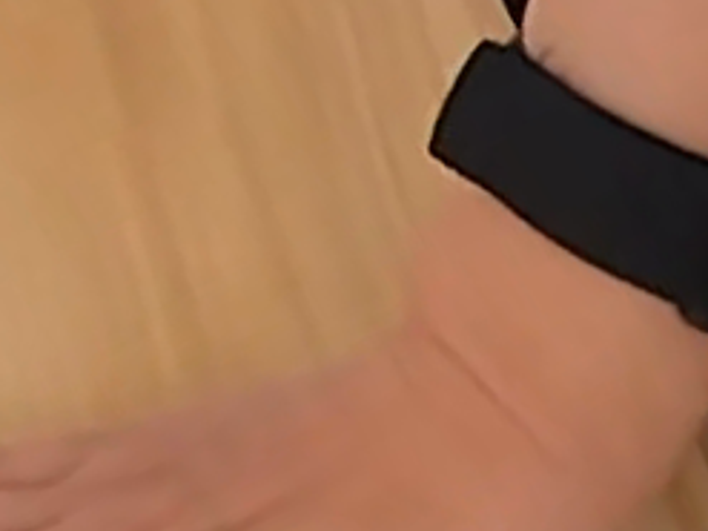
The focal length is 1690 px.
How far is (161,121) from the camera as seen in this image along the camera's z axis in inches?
14.41

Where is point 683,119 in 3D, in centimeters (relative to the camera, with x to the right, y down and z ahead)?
(4.9, -2.2, 25.2)

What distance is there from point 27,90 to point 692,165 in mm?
172

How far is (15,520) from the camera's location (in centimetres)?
27.7

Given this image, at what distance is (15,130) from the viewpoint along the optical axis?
1.198 feet

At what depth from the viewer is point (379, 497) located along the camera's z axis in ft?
0.884

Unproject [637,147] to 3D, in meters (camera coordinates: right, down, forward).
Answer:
(0.042, -0.018, 0.255)

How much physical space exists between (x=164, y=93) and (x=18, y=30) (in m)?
0.039

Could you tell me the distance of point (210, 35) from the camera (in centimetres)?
38.1

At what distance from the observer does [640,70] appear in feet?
0.832

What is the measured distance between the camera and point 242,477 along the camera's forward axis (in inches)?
10.99

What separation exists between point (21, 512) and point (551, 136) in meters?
0.106

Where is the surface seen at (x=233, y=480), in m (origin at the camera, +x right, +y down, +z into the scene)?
(-0.020, 0.036, 0.279)

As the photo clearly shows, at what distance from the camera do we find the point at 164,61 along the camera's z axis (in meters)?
0.376

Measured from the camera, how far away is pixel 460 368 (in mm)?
282

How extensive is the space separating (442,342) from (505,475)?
27mm
